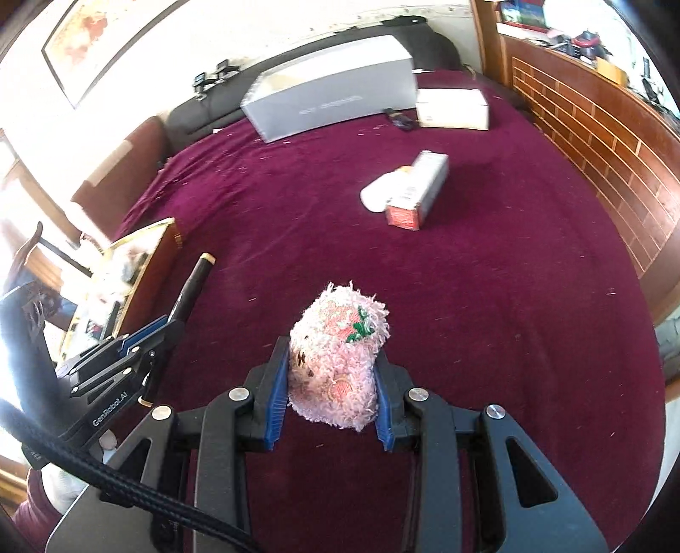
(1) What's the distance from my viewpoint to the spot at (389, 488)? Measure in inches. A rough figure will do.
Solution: Its depth is about 5 in.
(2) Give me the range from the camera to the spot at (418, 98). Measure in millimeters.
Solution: Around 298 mm.
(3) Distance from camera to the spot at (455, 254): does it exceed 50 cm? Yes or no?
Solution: No
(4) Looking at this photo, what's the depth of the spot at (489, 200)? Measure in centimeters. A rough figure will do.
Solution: It's 22 cm away.
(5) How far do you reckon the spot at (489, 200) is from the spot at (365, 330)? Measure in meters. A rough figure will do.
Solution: Around 0.21 m.
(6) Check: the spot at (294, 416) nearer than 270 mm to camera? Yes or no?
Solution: Yes
